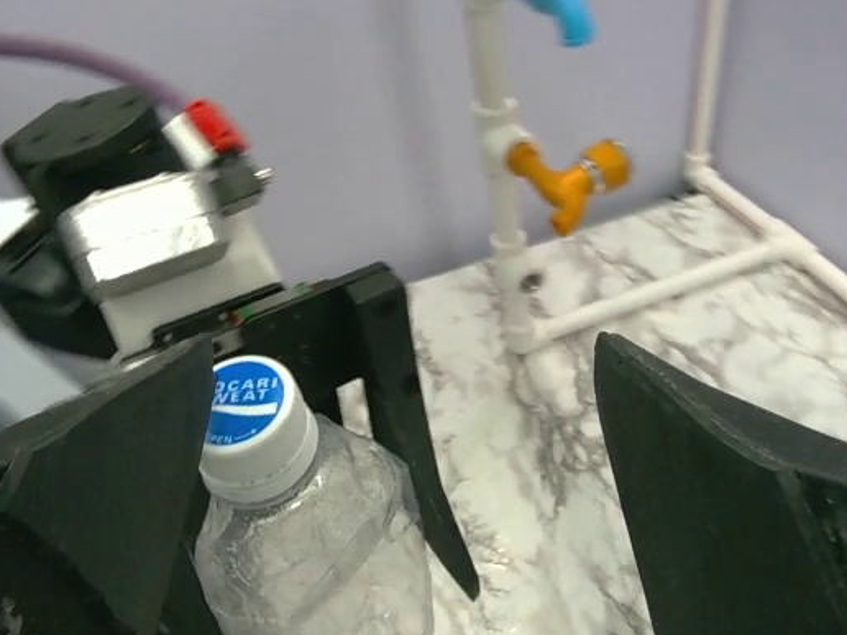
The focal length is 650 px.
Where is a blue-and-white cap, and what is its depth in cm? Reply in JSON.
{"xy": [260, 450], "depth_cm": 15.2}
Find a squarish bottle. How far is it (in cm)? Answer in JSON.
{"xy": [311, 548], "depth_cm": 17.0}
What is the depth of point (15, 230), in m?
0.333
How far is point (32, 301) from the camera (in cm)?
30.6
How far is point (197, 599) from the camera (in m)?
0.206
